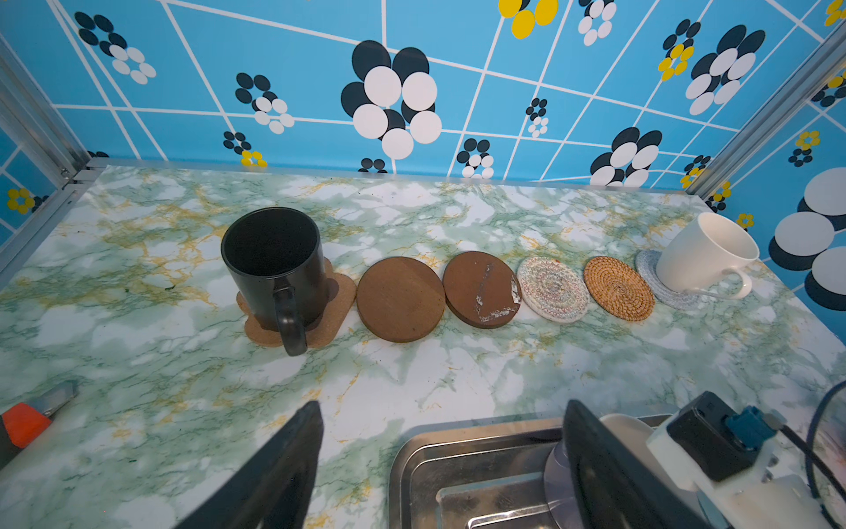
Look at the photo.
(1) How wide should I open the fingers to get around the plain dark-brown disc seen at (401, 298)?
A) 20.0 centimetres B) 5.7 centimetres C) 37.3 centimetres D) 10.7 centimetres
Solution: D)
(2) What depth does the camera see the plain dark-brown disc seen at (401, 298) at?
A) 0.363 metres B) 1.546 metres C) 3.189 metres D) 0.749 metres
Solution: A)
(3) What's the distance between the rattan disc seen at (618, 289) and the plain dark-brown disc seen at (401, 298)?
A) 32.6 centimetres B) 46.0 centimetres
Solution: A)
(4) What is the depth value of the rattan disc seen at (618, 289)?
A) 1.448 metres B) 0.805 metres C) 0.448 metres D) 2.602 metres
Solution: C)
